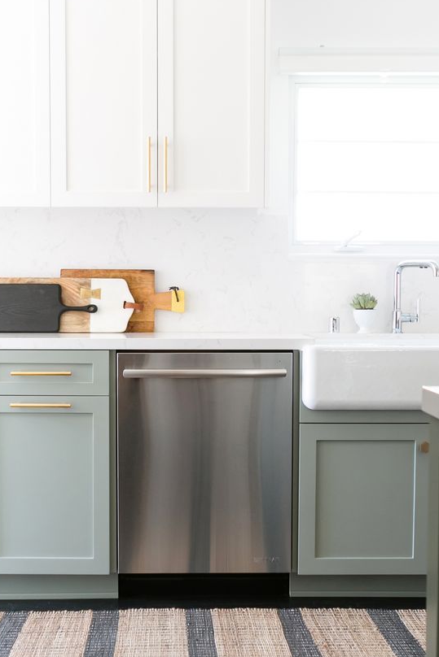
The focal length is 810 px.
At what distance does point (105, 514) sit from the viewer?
2.80m

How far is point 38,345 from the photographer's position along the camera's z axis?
9.09ft

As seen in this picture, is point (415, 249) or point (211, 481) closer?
point (211, 481)

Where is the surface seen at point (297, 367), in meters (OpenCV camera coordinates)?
(0.27, 0.14, 2.83)

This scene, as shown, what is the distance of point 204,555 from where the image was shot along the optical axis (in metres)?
2.82

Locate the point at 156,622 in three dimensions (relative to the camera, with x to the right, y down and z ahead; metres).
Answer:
(-0.21, 0.96, 2.63)

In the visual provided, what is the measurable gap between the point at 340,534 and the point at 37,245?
1.68m

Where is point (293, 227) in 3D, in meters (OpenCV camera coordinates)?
(0.31, -0.43, 3.49)

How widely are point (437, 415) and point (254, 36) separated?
2.24 meters

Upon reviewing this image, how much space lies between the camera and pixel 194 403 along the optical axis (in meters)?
2.81

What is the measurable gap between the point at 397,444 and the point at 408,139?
140 centimetres

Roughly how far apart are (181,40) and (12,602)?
7.01 ft

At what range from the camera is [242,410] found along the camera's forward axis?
2.82 m

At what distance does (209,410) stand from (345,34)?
5.61 ft

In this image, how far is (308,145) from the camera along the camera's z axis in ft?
11.5

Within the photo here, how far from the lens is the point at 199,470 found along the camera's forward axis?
2.81m

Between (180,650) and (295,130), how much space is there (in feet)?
7.03

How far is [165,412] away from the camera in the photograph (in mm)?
2806

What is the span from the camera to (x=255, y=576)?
2971 millimetres

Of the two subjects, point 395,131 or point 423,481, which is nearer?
point 423,481

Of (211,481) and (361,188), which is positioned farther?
(361,188)
